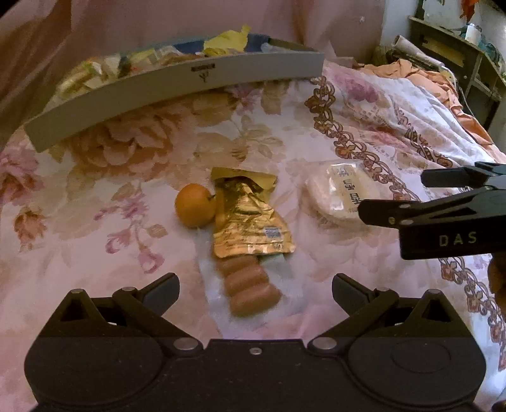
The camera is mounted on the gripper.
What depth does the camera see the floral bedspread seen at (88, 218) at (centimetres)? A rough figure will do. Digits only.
19
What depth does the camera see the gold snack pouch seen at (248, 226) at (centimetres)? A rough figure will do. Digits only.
19
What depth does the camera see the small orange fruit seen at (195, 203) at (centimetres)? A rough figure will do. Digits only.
18
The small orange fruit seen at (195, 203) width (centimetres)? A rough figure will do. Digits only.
3
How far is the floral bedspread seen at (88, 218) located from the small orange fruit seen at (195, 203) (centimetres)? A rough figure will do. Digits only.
11
